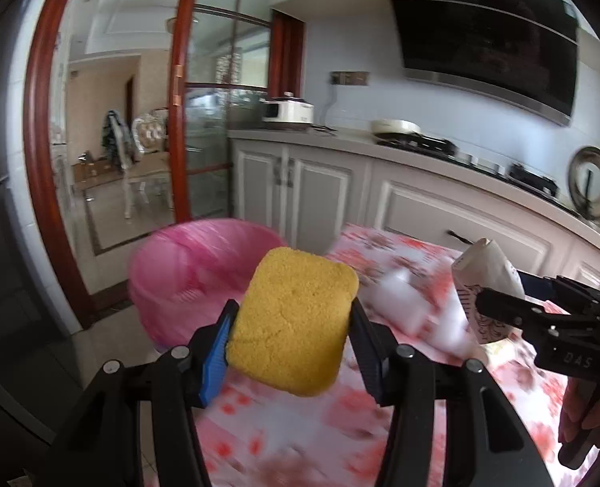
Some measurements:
<question>What's the camera's distance to the spot at column 130, row 237 in cm? Round it.</question>
<answer>172 centimeters.</answer>
<question>For the log: distance between the yellow sponge seen at column 294, row 321 and the table seen at column 294, row 440 in cm? Round it.</question>
<answer>18 centimeters.</answer>
<question>From this vantage point, how far off is the spot at column 149, row 170 in cm? Round it.</question>
<answer>210 centimeters.</answer>
<question>What's the straight distance from the pink bin seen at column 199, row 277 over to the spot at column 258, row 395 in cm? Round it.</question>
<answer>29 centimeters.</answer>
<question>is the yellow sponge seen at column 294, row 321 nearer to camera compared to the table seen at column 294, row 440</question>
<answer>Yes.</answer>
